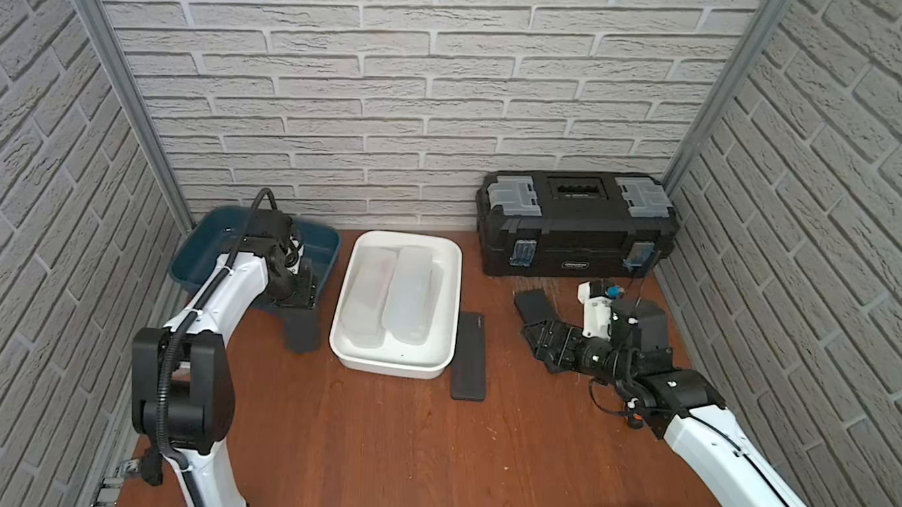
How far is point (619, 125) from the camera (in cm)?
104.9
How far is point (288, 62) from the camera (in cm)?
93.9
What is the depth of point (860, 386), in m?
0.685
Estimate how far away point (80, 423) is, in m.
0.855
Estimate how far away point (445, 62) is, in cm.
94.0
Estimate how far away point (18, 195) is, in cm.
69.4
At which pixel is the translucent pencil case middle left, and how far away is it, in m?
(367, 293), 0.995 m
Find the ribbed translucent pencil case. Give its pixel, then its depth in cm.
(412, 314), 97.1 cm
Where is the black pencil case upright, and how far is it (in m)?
(468, 370), 0.959 m
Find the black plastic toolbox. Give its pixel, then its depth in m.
(530, 223), 1.012 m
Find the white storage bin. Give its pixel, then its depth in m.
(432, 358), 0.980 m
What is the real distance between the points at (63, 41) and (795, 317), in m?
1.304
